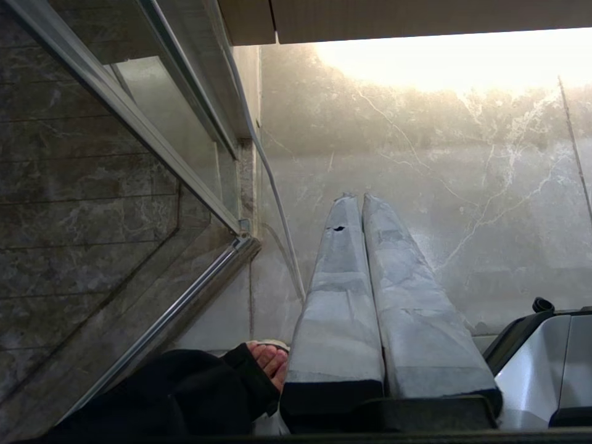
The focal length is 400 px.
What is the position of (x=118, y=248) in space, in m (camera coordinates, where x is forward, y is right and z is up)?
(0.712, -0.304, -0.047)

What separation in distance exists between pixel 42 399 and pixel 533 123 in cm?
99.0

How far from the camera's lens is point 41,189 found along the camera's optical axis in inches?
30.14

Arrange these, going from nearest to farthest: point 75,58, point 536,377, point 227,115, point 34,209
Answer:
point 75,58 < point 536,377 < point 227,115 < point 34,209

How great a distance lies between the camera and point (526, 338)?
40.2cm

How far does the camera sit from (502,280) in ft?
2.14

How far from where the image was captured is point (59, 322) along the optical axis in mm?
693

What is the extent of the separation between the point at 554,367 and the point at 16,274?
82.7cm

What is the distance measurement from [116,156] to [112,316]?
0.29m

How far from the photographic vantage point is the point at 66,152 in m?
0.78

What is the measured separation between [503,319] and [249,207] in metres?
0.47

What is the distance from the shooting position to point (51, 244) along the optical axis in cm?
73.0

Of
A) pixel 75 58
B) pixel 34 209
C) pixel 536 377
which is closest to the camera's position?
pixel 75 58

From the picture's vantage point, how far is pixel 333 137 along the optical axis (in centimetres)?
75.6

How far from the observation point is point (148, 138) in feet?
1.01

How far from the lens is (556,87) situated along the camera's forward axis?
2.420ft

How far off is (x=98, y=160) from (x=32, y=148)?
13.7 cm

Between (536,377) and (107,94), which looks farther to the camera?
(536,377)

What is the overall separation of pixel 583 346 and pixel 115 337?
0.65m

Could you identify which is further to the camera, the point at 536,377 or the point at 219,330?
the point at 219,330

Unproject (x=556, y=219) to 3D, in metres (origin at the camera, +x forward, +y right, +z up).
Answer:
(0.671, 0.461, 0.004)

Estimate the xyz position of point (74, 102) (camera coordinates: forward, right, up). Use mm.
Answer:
(810, -428, 232)

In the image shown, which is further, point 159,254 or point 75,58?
point 159,254
